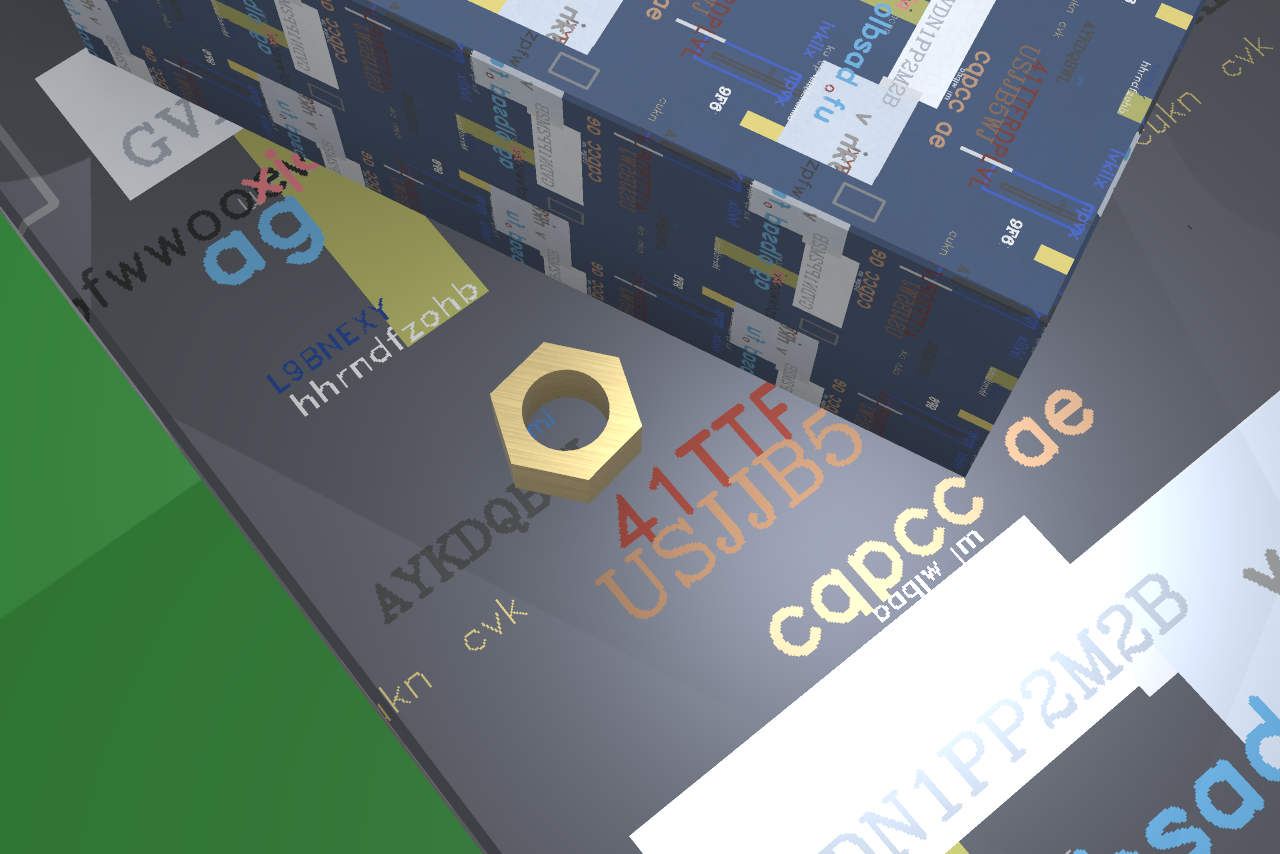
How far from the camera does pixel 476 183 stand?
1.076ft

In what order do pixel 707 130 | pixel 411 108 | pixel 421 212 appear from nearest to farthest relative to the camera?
pixel 707 130 → pixel 411 108 → pixel 421 212

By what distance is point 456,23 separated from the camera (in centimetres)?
28.8

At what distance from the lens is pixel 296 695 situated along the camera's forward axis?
106.2 centimetres

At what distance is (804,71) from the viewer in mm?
285

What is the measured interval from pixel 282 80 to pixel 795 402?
118mm

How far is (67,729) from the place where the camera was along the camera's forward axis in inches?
41.44

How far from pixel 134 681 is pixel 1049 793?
2.794ft

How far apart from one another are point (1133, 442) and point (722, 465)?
81 millimetres

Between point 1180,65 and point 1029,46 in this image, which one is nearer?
point 1029,46

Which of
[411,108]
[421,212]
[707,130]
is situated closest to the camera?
[707,130]

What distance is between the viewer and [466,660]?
32.0 centimetres

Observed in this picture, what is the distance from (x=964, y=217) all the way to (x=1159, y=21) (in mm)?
52

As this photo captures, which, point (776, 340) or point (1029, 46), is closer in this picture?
point (1029, 46)

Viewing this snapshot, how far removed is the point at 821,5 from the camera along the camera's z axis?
29.0cm

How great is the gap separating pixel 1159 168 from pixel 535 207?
13.5 cm

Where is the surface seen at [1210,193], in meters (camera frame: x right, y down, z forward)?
(0.120, -0.049, 0.359)

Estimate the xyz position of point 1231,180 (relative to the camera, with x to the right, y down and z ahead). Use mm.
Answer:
(124, -52, 360)

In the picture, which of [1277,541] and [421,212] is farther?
[421,212]

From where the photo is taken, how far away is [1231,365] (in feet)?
1.129

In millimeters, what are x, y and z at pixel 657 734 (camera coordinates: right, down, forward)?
(3, 57, 315)

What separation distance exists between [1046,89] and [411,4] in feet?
0.351

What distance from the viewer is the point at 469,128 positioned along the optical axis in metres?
0.310
